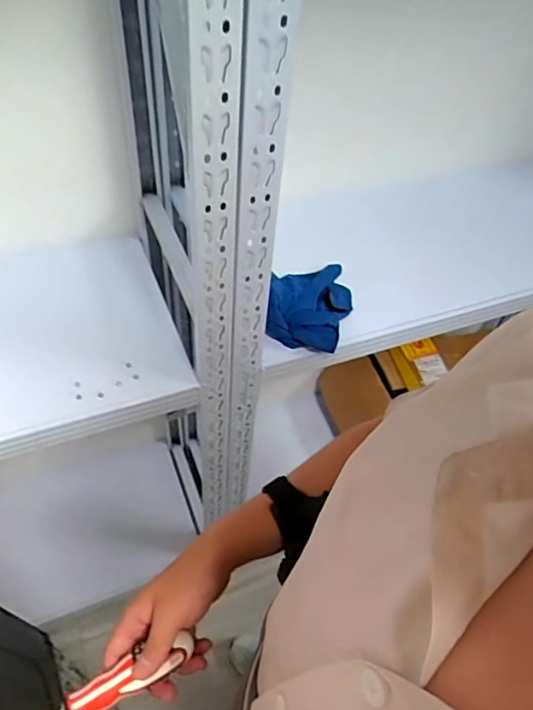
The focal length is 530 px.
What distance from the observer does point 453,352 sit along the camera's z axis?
60.96 inches

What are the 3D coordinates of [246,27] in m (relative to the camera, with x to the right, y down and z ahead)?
(-0.018, -0.298, 0.479)

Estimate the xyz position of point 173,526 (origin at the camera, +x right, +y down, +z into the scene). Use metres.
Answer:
(-0.280, 0.520, 1.587)

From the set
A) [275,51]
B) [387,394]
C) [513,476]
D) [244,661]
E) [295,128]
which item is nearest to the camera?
[513,476]

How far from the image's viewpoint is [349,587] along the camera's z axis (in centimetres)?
28.1

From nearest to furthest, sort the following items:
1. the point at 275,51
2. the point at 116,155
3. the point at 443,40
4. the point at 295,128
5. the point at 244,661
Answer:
the point at 275,51 → the point at 443,40 → the point at 295,128 → the point at 116,155 → the point at 244,661

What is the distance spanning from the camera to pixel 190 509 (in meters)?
1.623

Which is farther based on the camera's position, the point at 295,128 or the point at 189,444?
the point at 189,444

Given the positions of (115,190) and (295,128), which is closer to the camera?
(295,128)

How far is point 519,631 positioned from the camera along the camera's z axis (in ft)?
0.688

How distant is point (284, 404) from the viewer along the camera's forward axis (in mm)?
1787

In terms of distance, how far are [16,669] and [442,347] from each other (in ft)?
4.227

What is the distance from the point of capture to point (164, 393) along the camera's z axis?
81.9 centimetres

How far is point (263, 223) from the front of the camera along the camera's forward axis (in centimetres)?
63.5

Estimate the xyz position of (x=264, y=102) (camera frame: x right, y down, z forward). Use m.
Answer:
(-0.002, -0.251, 0.522)

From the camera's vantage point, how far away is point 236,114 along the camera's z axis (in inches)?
20.74

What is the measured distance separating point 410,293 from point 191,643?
121.6 centimetres

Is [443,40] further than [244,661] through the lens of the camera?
No

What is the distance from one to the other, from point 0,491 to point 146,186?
39.22 inches

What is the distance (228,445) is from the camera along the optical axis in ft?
3.323

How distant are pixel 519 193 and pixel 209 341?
90.7cm

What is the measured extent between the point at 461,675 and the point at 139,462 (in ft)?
5.124

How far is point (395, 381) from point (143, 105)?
0.999m
